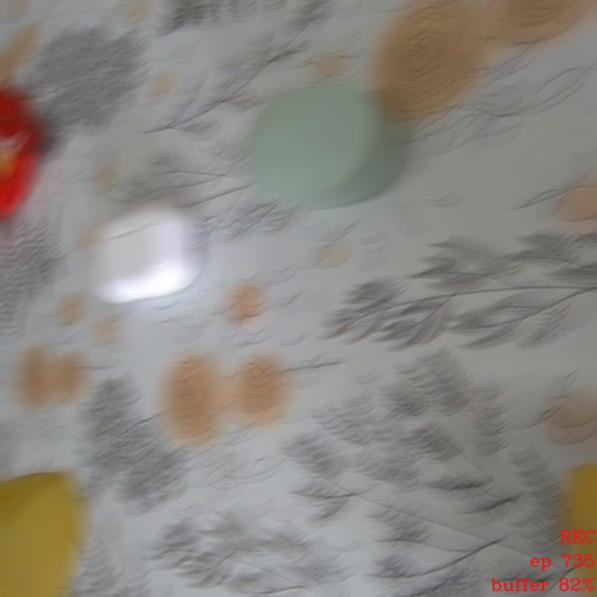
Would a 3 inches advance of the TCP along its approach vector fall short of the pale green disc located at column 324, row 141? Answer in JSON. {"result": true}
